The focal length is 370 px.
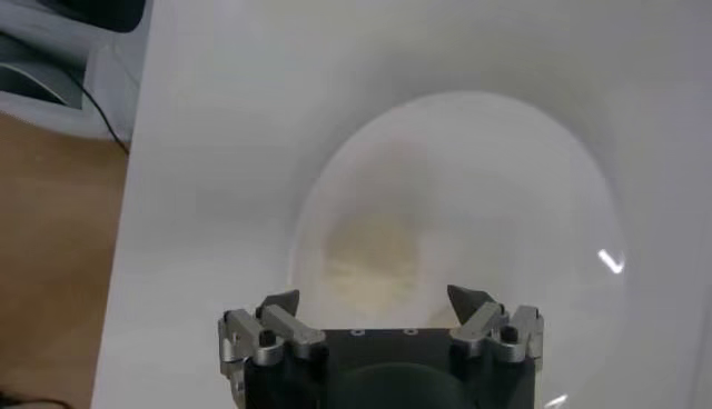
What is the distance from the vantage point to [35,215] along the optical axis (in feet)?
3.055

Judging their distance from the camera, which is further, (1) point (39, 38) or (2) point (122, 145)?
(2) point (122, 145)

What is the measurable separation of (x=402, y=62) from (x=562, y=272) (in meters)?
0.255

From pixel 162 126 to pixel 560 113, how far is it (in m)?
0.364

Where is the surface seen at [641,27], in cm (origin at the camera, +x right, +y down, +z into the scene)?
(29.1, -18.8, 37.9)

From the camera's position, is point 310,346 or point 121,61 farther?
point 121,61

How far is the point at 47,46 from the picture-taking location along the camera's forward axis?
28.88 inches

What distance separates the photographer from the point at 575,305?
0.369 metres

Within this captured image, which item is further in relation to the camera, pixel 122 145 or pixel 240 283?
pixel 122 145

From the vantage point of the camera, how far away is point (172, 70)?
288 mm

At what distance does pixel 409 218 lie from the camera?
0.328 metres

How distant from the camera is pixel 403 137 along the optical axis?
12.39 inches

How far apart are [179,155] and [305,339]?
0.686 ft

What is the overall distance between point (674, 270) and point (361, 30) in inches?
16.77

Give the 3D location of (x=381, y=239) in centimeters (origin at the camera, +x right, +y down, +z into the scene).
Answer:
(1.8, 2.7, 32.3)

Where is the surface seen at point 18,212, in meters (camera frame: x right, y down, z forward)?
(-0.863, 0.010, 0.924)

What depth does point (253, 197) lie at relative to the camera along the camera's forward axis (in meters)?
0.306

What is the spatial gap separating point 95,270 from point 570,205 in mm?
1107

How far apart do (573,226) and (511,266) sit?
0.075 meters

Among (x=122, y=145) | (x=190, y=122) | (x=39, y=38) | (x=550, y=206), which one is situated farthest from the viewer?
(x=122, y=145)

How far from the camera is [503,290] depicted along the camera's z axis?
1.159ft

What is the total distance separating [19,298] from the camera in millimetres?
942

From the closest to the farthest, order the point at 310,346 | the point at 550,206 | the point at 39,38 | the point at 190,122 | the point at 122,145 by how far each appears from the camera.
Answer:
1. the point at 310,346
2. the point at 190,122
3. the point at 550,206
4. the point at 39,38
5. the point at 122,145
